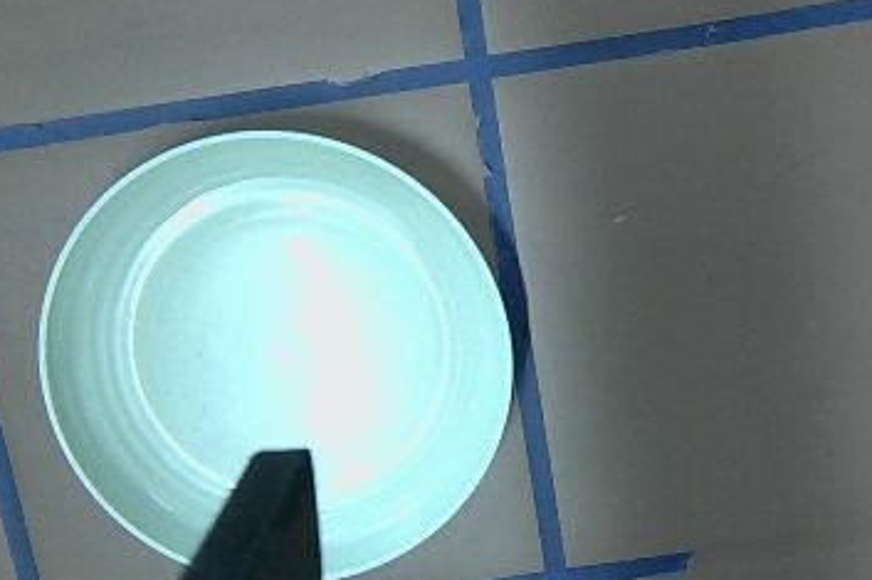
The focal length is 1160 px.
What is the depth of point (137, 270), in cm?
48.9
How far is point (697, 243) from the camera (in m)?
0.503
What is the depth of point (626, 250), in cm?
50.3
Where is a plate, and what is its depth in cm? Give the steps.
Position in the image: (265, 290)
Edges: (43, 320), (509, 381)
Apparent size = √((509 − 43)² + (381 − 320)²) = 470 px
Actual size ≈ 19.5 cm
Distance from the camera = focal length × actual size ÷ apparent size = 1160 × 19.5 ÷ 470 = 48.1 cm
